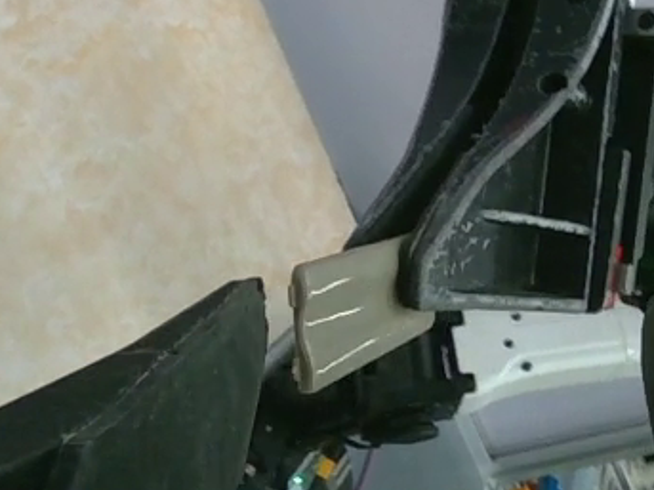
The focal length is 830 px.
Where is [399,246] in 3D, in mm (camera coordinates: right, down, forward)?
(17, 0, 185)

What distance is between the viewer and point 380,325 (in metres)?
0.176

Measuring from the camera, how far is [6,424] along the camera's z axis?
0.091 metres

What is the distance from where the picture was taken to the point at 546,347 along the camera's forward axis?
55.0cm

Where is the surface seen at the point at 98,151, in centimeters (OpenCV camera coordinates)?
(-14.8, -6.2, 56.4)

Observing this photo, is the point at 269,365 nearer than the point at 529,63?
No

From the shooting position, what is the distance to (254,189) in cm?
70.7

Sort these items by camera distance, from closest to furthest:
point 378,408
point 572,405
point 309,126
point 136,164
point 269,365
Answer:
point 378,408 → point 136,164 → point 269,365 → point 309,126 → point 572,405

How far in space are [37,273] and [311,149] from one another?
36.3cm

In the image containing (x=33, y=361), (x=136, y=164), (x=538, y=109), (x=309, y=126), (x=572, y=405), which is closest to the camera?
(x=538, y=109)

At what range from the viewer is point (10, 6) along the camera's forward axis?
53.4cm

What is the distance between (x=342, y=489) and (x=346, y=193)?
0.353 meters

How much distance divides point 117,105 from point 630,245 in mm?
433

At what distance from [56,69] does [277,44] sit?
30.3cm

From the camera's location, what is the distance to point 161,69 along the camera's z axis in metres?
0.645

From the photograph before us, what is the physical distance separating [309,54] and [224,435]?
30.79 inches

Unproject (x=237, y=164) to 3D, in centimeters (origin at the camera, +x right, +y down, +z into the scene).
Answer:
(-7.2, -6.7, 69.5)

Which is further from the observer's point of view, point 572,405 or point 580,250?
point 572,405

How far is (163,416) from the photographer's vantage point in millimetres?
106

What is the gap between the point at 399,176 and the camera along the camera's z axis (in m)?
0.210

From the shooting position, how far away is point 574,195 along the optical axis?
0.772 feet

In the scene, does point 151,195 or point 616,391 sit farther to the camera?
point 616,391

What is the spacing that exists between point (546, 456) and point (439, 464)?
0.156 m
